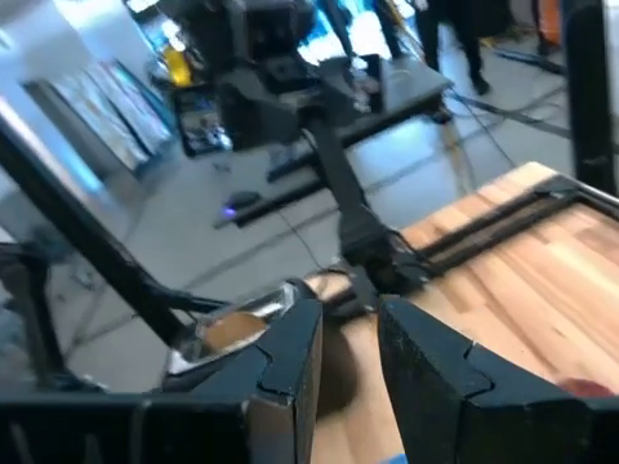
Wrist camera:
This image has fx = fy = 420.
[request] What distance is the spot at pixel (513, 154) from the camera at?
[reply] Roughly 8.5ft.
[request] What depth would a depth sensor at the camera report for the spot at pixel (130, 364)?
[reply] Roughly 8.5ft.
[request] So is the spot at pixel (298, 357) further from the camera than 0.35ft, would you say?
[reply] No.
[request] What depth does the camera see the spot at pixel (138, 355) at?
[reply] Roughly 8.6ft.
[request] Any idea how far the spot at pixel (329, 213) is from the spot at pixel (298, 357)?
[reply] Roughly 9.3ft.
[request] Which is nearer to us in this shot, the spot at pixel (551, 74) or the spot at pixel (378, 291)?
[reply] The spot at pixel (378, 291).
